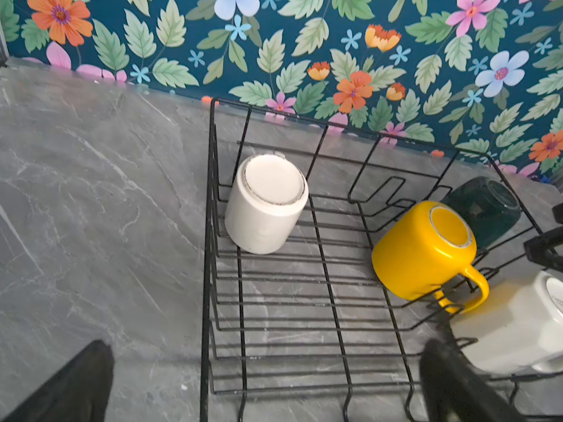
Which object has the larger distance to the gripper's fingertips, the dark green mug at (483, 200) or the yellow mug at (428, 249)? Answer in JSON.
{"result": "dark green mug"}
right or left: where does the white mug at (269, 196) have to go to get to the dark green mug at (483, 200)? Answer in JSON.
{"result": "right"}
